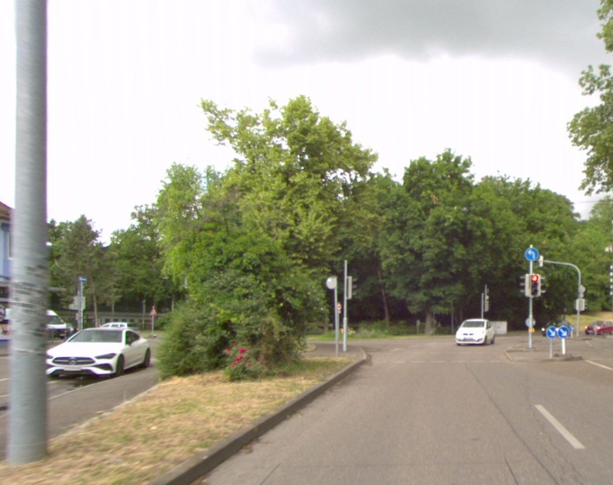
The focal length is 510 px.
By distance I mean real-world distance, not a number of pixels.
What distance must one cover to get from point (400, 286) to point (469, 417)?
130ft

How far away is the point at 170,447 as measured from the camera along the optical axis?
6554 millimetres

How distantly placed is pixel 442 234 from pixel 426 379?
30161mm

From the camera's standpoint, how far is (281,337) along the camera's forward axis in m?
14.2

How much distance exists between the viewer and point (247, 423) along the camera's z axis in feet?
25.6

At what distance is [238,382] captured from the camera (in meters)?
11.3

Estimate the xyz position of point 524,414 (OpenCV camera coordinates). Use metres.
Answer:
(3.66, 2.86, 7.79)

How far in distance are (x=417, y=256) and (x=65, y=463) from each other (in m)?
42.2

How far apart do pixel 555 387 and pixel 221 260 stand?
8.36 metres

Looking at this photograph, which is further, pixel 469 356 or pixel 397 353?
pixel 397 353

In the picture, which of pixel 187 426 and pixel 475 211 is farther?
pixel 475 211

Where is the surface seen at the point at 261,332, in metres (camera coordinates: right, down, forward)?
(-0.88, 2.01, 11.92)

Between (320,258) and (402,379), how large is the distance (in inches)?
357

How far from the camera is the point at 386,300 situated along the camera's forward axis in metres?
71.9

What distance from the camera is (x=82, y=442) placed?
7.25 metres

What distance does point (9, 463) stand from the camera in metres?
6.63

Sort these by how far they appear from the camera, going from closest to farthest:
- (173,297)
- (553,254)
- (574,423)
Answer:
(574,423) < (553,254) < (173,297)

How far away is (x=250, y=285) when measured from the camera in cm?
1254

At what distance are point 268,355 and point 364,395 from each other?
2507 mm

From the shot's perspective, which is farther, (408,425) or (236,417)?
(236,417)

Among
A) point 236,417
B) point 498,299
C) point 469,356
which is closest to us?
point 236,417

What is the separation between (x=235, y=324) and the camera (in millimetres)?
11939

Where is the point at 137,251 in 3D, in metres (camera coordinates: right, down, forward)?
(-22.78, 1.88, 83.99)
